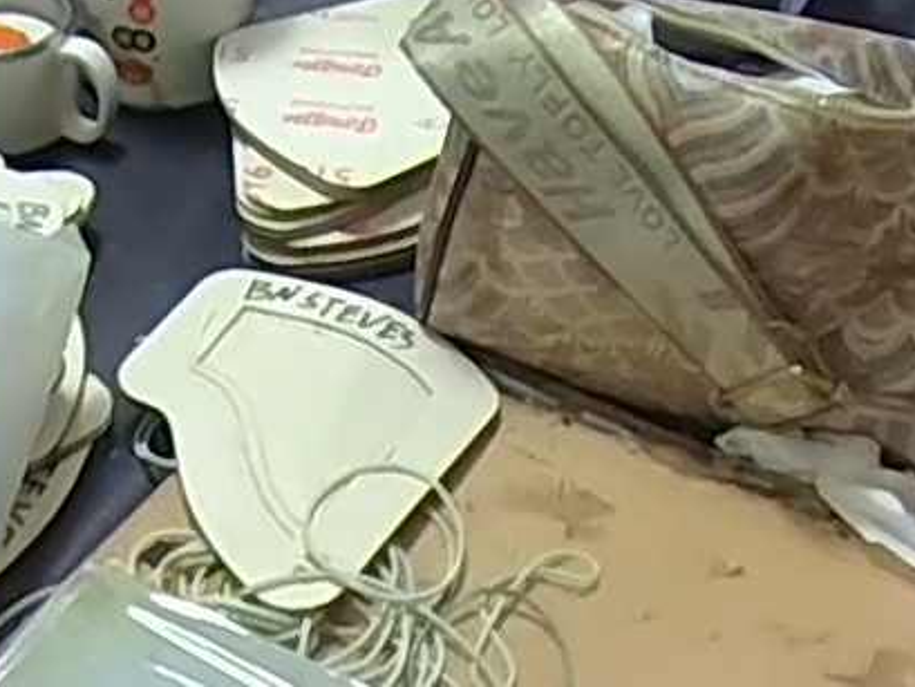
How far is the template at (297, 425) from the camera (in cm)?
42.2
